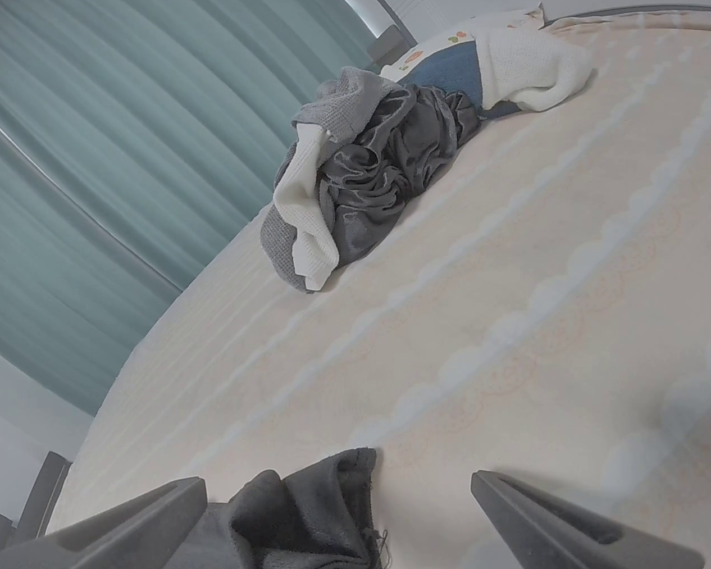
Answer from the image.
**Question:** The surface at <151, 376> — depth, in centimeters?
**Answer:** 55.0 centimeters.

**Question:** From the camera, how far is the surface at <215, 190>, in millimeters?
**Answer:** 1407 millimeters.

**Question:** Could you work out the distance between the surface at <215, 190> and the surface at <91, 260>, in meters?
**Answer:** 0.888 meters.

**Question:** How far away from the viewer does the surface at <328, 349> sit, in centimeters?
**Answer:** 20.6 centimeters.

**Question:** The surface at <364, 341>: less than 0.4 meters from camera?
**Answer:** Yes.

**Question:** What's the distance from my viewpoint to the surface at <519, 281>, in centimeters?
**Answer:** 14.6 centimeters.

